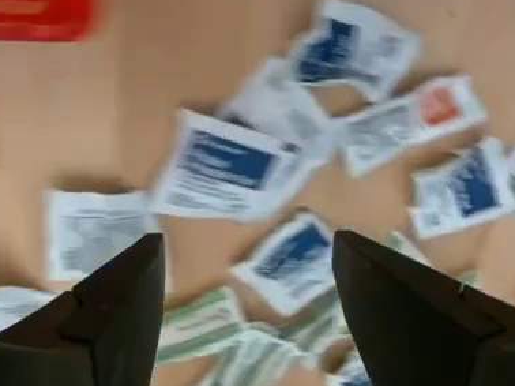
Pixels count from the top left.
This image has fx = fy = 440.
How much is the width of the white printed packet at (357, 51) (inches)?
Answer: 1.2 inches
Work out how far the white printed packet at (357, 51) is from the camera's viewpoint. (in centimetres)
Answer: 17.6 centimetres from the camera.
